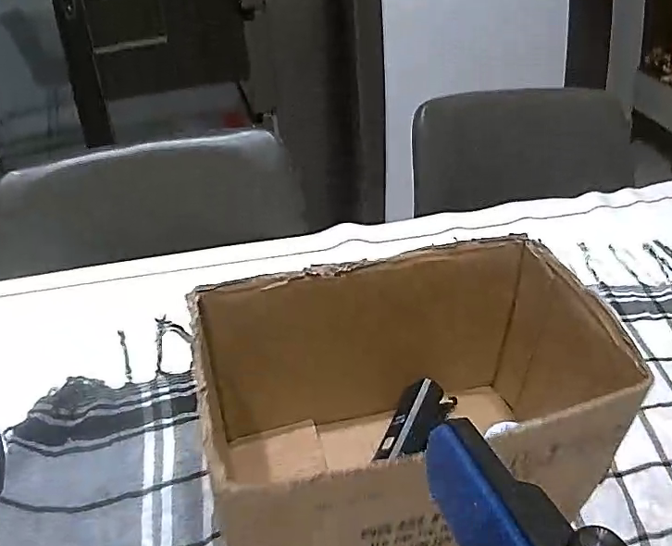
The segment joining the surface at (134, 204) and the surface at (528, 67) has a length of 1.308 meters.
The surface at (327, 304) has a depth from the camera of 0.358 meters.
In terms of distance to the camera, between the surface at (528, 67) and the surface at (501, 176) the larger belongs to the surface at (528, 67).
The surface at (134, 204) has a depth from the camera of 0.621 meters.
The estimated distance from the surface at (75, 287) to the surface at (643, 50) is 2.879 meters.
Seen from the camera, the surface at (75, 287) lies at a depth of 0.581 meters.
Between the surface at (647, 314) and the surface at (643, 50), the one that comes first in depth is the surface at (647, 314).
In the real scene, the surface at (647, 314) and the surface at (501, 176) are separated by 0.280 meters, point to point.
